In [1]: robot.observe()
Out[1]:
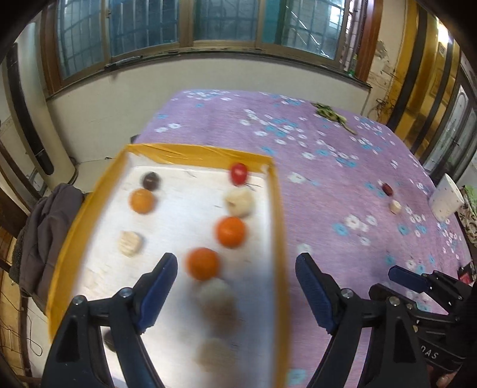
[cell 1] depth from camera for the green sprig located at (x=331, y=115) approx. 46.2 cm
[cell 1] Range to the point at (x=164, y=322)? approx. 14.3 cm
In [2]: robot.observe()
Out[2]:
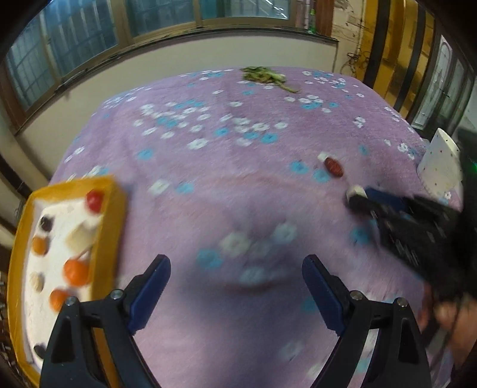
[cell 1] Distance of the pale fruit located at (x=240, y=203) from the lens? approx. 21.6 cm
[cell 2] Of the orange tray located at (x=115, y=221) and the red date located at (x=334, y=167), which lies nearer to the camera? the orange tray
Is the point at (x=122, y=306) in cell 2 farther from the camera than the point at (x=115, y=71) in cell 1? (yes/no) no
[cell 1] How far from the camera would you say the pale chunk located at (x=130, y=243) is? approx. 17.5 cm
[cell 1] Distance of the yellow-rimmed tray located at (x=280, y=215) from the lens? approx. 19.0 cm
